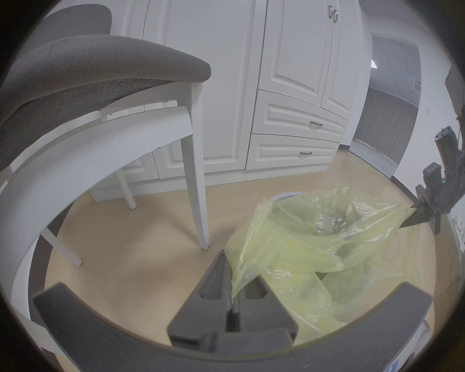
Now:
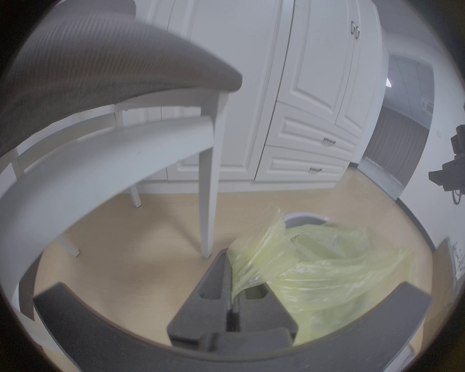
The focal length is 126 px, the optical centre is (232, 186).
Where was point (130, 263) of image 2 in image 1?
[131, 264]
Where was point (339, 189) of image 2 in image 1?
[332, 171]
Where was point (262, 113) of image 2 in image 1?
[245, 102]
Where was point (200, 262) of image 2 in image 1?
[199, 254]
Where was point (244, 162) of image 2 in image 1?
[233, 153]
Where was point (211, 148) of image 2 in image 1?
[191, 137]
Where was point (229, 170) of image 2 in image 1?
[219, 162]
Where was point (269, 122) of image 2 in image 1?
[253, 111]
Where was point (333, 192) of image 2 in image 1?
[326, 175]
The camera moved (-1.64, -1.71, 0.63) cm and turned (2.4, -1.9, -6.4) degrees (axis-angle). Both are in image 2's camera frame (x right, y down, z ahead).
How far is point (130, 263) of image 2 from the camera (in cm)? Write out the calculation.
Same point in image 1: (131, 264)
Lens distortion: too large to triangulate
Depth ~ 27.7 cm
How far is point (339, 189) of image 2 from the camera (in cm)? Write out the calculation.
Same point in image 1: (332, 171)
Lens distortion: too large to triangulate
Depth ~ 90.6 cm
